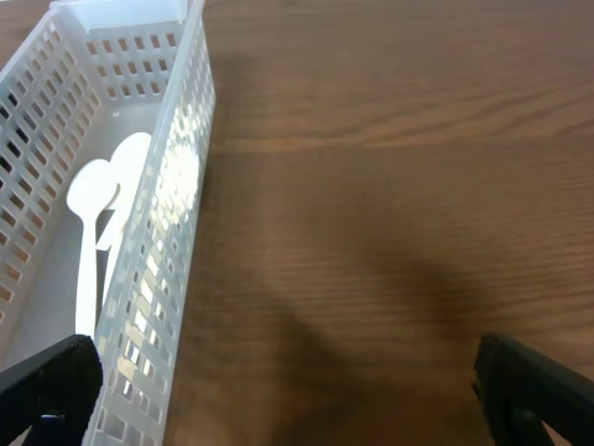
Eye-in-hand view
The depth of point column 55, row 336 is 22 centimetres.
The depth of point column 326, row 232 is 26 centimetres.
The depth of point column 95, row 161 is 31 centimetres.
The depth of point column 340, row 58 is 38 centimetres.
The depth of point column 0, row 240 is 23 centimetres.
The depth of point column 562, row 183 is 27 centimetres.
